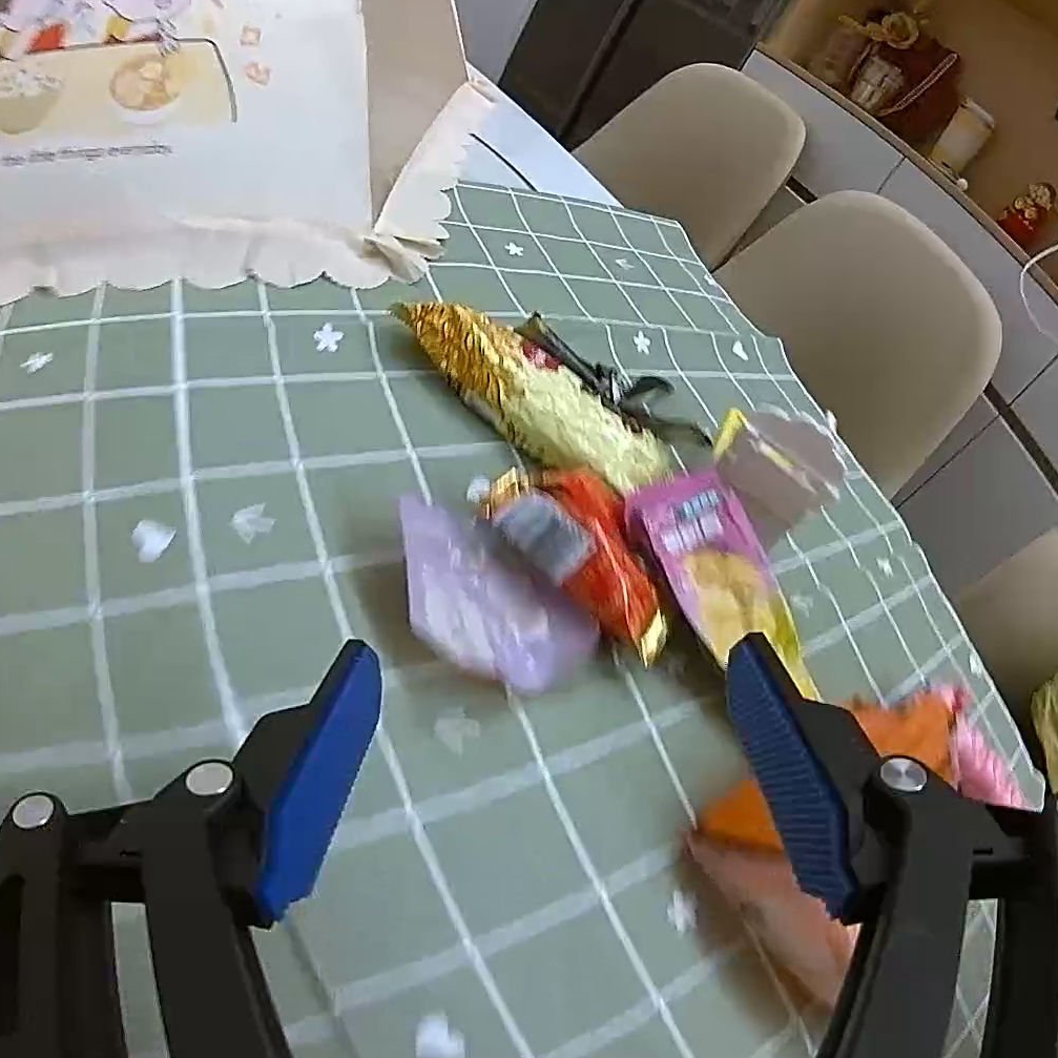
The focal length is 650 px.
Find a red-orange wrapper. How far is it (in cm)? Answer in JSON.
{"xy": [565, 521], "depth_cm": 23.5}
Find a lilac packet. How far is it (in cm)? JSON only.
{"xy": [495, 621], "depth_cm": 23.2}
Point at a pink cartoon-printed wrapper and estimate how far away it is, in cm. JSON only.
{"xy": [688, 521], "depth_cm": 26.4}
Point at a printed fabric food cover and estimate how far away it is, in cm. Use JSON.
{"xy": [122, 61], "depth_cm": 21.2}
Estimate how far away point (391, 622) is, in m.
0.219
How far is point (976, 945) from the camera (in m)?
0.220
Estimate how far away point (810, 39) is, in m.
1.009
